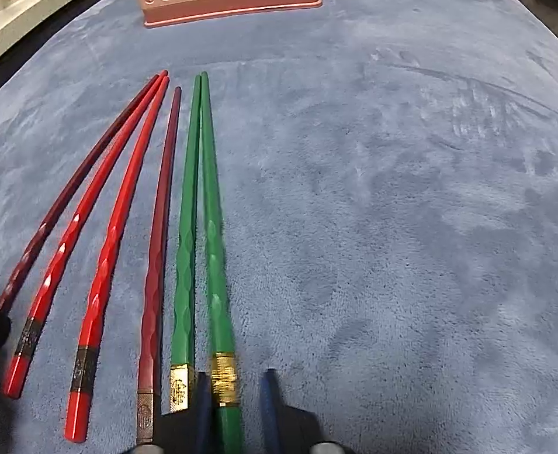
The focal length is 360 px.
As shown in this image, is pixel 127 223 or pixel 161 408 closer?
pixel 161 408

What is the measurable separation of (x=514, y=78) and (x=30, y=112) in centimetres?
41.5

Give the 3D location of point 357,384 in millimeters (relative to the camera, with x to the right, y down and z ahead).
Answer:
(28, 53, 114)

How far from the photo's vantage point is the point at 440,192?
160mm

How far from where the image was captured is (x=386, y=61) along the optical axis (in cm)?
23.5

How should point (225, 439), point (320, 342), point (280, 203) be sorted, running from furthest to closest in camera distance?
1. point (280, 203)
2. point (320, 342)
3. point (225, 439)

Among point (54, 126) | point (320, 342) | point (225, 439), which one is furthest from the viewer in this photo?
point (54, 126)

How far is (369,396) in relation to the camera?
0.364 feet

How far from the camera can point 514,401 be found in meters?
0.102

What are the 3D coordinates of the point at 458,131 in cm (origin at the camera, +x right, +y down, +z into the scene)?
(10.3, -5.8, 18.6)

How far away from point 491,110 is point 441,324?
0.514 ft

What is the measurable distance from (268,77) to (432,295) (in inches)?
6.83

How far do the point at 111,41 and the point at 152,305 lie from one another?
33.5 cm

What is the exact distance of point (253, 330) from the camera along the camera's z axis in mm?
130

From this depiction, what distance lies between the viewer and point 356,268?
141 mm

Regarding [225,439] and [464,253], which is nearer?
[225,439]

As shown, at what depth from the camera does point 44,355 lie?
0.130 metres

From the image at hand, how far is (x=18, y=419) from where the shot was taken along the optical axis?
11.2 cm

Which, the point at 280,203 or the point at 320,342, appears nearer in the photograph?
the point at 320,342

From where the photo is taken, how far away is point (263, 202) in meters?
0.166

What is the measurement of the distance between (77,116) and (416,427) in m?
0.289

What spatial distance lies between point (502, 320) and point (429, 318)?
3.3 cm

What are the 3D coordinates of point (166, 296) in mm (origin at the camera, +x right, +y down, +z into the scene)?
(-46, 28, 142)
